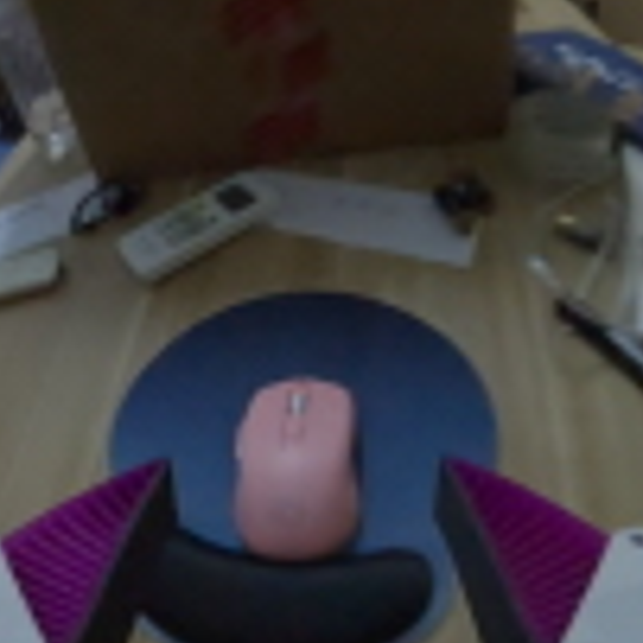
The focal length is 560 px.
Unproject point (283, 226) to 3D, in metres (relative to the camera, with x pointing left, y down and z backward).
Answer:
(0.031, -0.077, -0.449)

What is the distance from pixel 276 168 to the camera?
0.504 metres

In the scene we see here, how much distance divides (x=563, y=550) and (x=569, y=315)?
10.65 inches

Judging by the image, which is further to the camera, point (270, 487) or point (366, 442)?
point (366, 442)

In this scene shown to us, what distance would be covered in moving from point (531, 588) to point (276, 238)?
376 millimetres

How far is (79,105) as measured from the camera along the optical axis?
0.443m

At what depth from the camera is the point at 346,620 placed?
0.230 meters

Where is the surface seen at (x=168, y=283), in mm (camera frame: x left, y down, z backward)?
(118, -28, -421)

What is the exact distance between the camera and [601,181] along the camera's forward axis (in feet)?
1.432

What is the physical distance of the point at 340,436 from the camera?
28.2 centimetres

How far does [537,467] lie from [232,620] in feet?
0.591

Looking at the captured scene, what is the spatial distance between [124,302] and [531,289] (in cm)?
30.3

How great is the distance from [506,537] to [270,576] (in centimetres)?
16.8

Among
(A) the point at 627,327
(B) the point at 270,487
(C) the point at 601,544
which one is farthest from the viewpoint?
(A) the point at 627,327

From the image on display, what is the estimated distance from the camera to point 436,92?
460 millimetres

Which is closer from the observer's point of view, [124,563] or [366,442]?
[124,563]

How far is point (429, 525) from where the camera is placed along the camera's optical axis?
27.4 cm

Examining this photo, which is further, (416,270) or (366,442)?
(416,270)

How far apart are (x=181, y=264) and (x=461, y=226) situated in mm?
220

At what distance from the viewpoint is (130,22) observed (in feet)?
1.275

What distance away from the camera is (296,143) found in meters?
0.494

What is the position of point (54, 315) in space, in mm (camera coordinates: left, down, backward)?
(214, -1, -412)

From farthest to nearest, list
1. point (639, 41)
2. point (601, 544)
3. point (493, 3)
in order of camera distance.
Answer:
point (639, 41) > point (493, 3) > point (601, 544)
